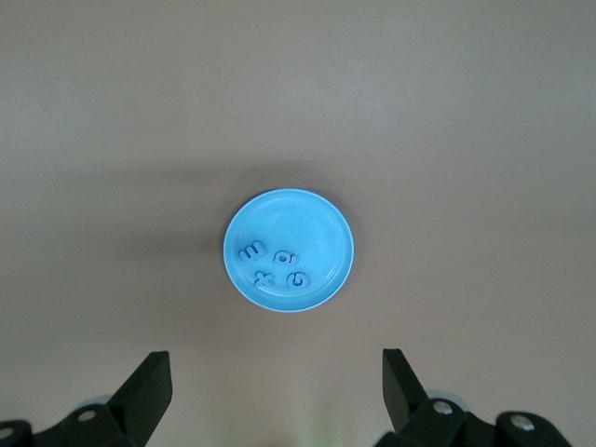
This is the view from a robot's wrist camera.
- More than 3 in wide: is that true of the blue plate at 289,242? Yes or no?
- Yes
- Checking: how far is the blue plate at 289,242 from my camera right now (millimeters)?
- Around 565 mm
